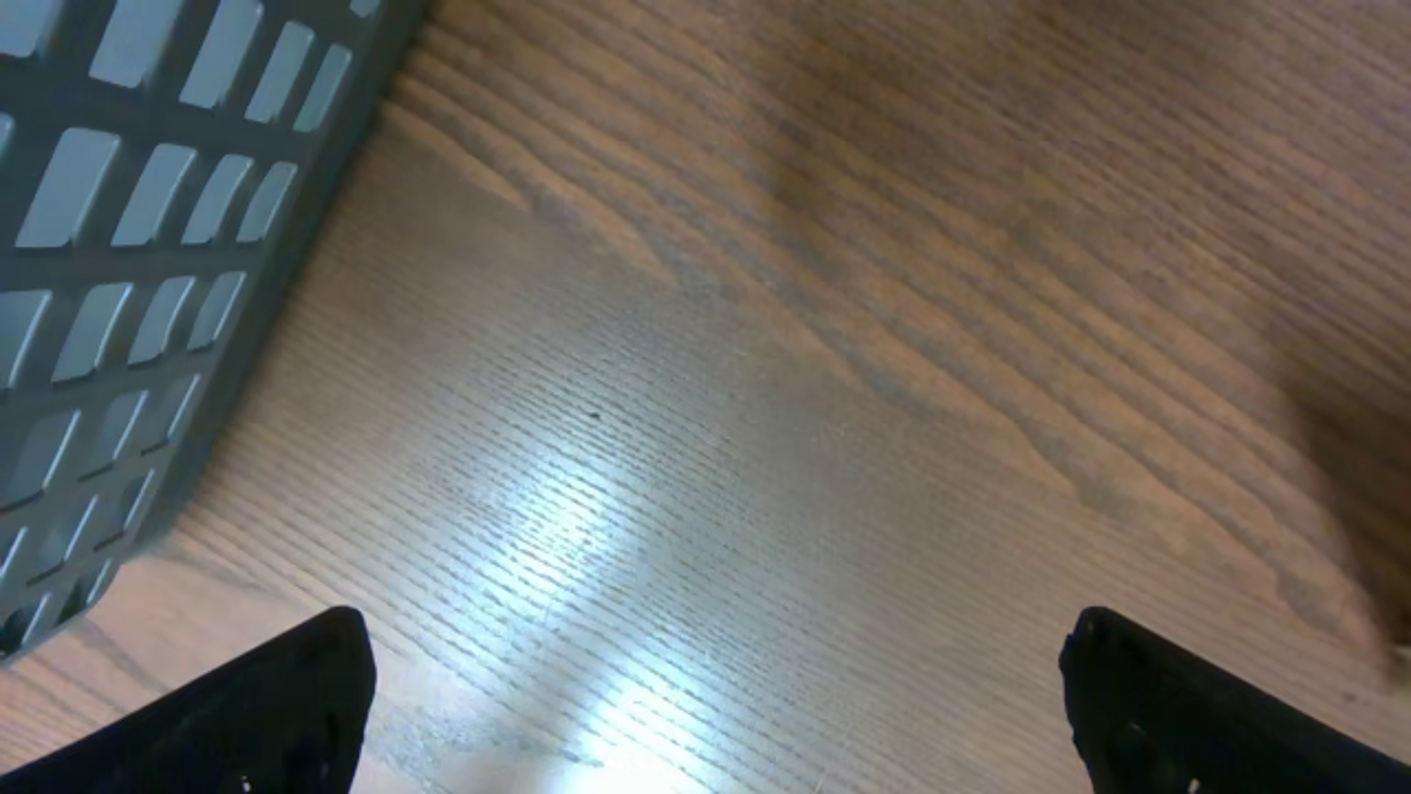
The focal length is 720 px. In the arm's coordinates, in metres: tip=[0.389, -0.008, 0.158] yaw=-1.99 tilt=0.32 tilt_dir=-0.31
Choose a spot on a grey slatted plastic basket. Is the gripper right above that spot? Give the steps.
Grey slatted plastic basket: pixel (188, 106)
Going straight down, the gripper lands at: (724, 428)
Gap right in the image ≈ -0.117 m
Gap up in the image ≈ 0.087 m
Image right, in the arm's axes = (cos(yaw), sin(yaw)) = (cos(-1.99), sin(-1.99)) = (-0.407, -0.913)
Image up, in the arm's axes = (-sin(yaw), cos(yaw)) = (0.913, -0.407)
Move = gap right × image right + gap up × image up = -0.117 × (-0.407, -0.913) + 0.087 × (0.913, -0.407) = (0.127, 0.071) m
New position = tip + move = (0.389, -0.008) + (0.127, 0.071) = (0.516, 0.063) m
Length of the move = √(0.127² + 0.071²) = 0.145 m
Lined up (within 0.02 m)? 0.145 ≥ 0.02, so no
